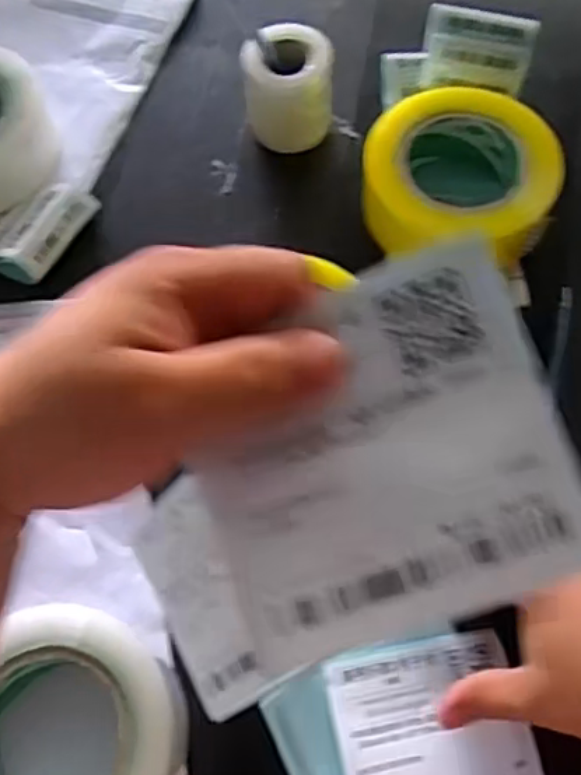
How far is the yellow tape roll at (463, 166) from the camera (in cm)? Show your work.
Edge pixels: (362, 177), (565, 177)
Physical size ≈ 13.5 cm
Size in the image = 565 − 362 = 203 px
Focal length ≈ 790 px
Distance from the camera = focal length × physical size / size in the image = 790 × 13.5 / 203 = 52.5 cm
